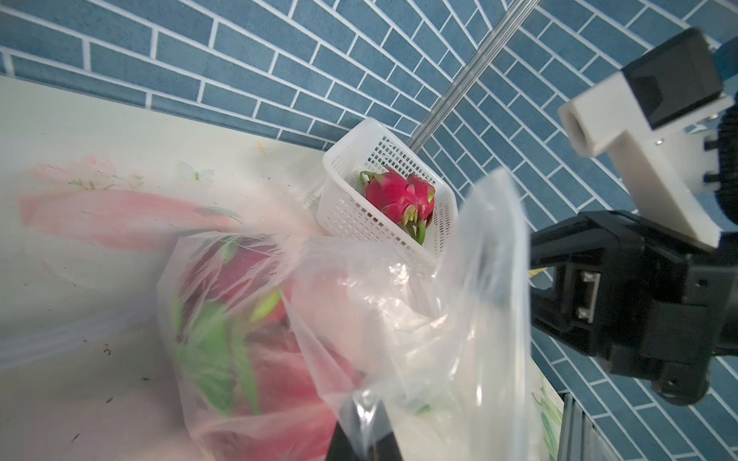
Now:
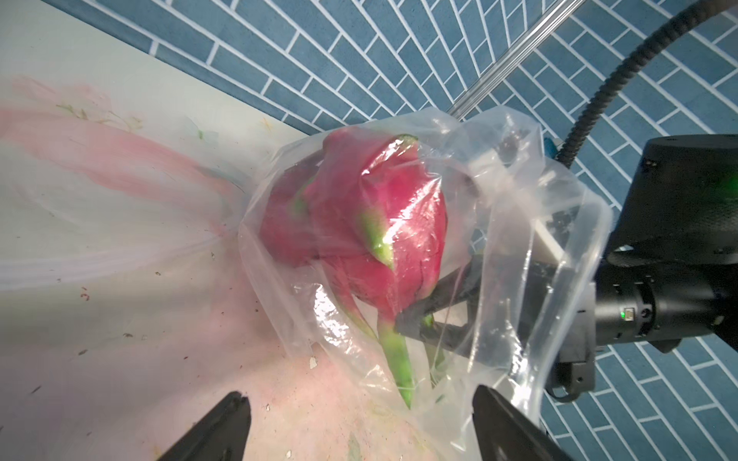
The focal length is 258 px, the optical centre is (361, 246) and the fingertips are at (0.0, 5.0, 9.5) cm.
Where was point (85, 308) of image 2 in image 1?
[108, 360]
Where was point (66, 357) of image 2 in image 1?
[97, 406]
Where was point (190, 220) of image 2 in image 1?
[192, 263]
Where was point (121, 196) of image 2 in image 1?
[129, 254]
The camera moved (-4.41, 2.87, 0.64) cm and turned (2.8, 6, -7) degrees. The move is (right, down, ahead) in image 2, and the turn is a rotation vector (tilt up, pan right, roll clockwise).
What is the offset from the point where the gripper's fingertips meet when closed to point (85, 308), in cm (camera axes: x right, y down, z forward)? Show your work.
Same point in image 1: (108, 360)
Lens distortion: small
Without the rotation = (108, 360) rotated by (-2.8, -6, 7) degrees = (26, 352)
Shift in x = 26 - 85 = -59 px
Pixels from centre = 26 - 361 = -335 px
Depth = (focal length · move right - pixels from centre · move ahead) / shift = (258 · (-4.41) - (-335) · 0.64) / (-59) = (-1137.78 - (-214.4)) / (-59) = -923.38 / (-59) = 15.7 cm
Right of the camera ≈ -16.8 cm
Down from the camera ≈ 3.4 cm
Offset = (right, down, depth) - fingertips = (-16.8, 3.4, 15.7) - (0.0, 5.0, 9.5) = (-16.8, -1.6, 6.2) cm
Between the fingers? no
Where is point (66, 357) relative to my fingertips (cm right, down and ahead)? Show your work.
Same point in image 1: (97, 406)
Lens distortion: small
Without the rotation = (97, 406) rotated by (-2.8, -6, 7) degrees = (2, 406)
Shift in x = 2 - 66 = -64 px
Pixels from centre = 2 - 361 = -359 px
Depth = (focal length · move right - pixels from centre · move ahead) / shift = (258 · (-4.41) - (-359) · 0.64) / (-64) = (-1137.78 - (-229.76)) / (-64) = -908.02 / (-64) = 14.2 cm
Right of the camera ≈ -16.3 cm
Down from the camera ≈ 5.7 cm
Offset = (right, down, depth) - fingertips = (-16.3, 5.7, 14.2) - (0.0, 5.0, 9.5) = (-16.3, 0.7, 4.7) cm
Between the fingers? no
